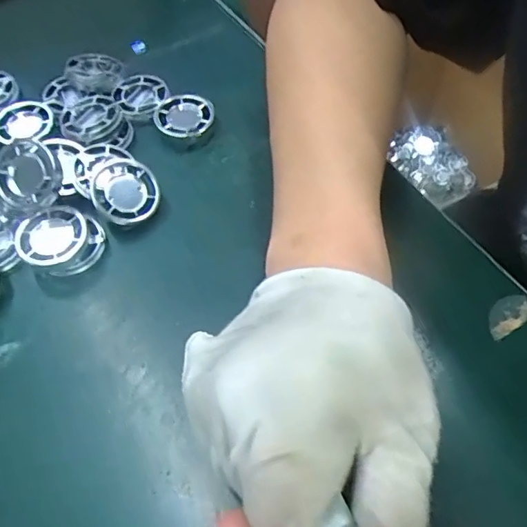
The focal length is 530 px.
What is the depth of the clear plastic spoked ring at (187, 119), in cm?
34.9
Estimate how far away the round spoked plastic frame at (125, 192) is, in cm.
31.1
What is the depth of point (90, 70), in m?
0.36
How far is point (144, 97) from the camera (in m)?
0.36
